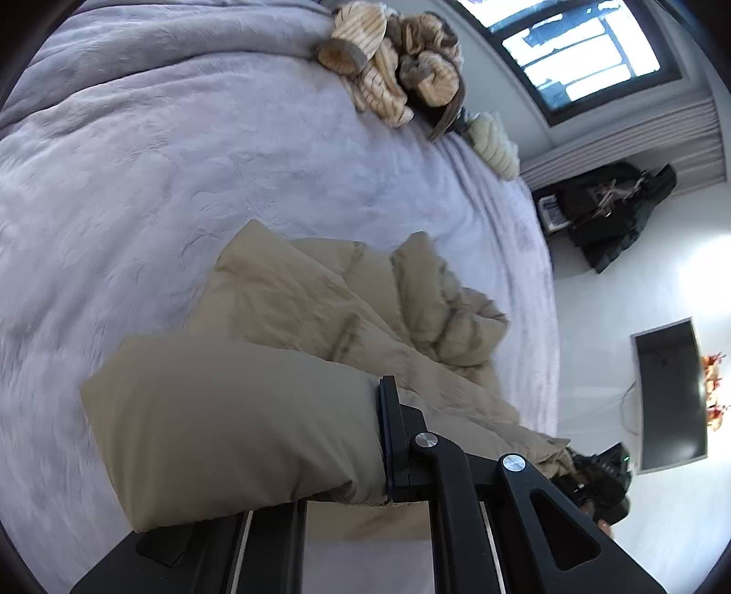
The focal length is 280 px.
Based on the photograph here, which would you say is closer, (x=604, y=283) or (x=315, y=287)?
(x=315, y=287)

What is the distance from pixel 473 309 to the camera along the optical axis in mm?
420

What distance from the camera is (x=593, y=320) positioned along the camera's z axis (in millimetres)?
1302

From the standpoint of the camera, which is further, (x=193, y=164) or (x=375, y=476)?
(x=193, y=164)

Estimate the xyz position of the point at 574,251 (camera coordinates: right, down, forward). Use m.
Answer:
(1.472, -0.435, 1.591)

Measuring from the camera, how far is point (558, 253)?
1.706 m

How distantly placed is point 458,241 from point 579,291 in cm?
149.8

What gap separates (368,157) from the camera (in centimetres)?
43.3

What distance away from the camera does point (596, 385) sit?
1128mm

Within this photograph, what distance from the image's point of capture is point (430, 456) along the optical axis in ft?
0.241

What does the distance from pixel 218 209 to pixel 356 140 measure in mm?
291

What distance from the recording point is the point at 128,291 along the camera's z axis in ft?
0.592

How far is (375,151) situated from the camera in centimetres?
44.9

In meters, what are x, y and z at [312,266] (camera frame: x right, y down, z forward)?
(-0.050, -0.041, 0.253)

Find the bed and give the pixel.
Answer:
[136, 182]

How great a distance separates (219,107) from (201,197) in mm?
165

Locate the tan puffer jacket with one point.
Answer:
(238, 430)

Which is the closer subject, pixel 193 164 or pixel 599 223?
pixel 193 164

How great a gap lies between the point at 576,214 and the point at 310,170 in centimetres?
168.4
